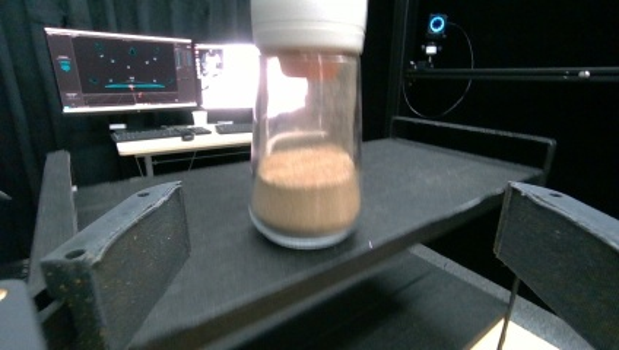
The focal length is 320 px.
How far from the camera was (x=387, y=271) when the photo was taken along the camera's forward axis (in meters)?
0.393

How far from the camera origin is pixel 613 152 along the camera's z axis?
2.878 ft

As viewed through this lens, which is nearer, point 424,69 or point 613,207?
point 613,207

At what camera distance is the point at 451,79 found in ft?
4.191

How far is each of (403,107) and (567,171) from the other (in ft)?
2.157

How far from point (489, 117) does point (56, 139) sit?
1948 mm

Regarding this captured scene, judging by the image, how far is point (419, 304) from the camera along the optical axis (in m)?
0.343

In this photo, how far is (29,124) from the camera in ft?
4.902

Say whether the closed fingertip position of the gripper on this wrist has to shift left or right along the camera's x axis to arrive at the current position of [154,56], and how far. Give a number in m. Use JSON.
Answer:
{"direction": "left", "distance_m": 0.775}

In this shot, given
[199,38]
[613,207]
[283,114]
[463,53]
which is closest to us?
[283,114]

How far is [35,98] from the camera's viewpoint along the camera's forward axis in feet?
4.869

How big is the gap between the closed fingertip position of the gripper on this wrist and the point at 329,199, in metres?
0.039

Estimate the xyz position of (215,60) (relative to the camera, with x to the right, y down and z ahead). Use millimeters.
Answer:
(-512, -625, 1718)

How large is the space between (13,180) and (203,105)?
0.956 meters

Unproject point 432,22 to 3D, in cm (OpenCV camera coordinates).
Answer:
(50.1, -62.2, 128.0)

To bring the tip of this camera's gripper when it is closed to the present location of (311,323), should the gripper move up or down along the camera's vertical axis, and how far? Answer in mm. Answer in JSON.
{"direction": "down", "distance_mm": 140}

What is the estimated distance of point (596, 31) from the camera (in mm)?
895

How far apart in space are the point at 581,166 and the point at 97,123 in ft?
6.698

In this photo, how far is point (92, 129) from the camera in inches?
63.60

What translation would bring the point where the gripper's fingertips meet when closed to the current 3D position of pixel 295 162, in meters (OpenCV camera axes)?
(-0.016, -0.013, 0.035)

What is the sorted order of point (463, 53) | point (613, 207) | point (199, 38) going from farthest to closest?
point (199, 38)
point (463, 53)
point (613, 207)

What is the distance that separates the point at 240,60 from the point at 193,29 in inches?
11.78

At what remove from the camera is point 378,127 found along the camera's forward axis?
1614 millimetres

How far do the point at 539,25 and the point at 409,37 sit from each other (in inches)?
18.41

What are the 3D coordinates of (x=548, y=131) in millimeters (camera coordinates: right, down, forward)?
(767, -140, 1010)

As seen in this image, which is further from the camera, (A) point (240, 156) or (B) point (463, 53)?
(A) point (240, 156)
